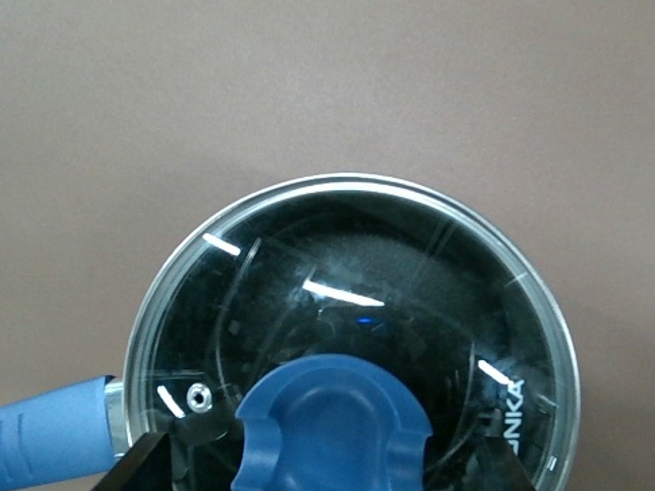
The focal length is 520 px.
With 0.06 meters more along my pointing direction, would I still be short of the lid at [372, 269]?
no
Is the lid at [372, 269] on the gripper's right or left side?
right
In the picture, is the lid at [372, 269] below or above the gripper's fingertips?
above
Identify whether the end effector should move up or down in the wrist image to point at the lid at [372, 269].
up
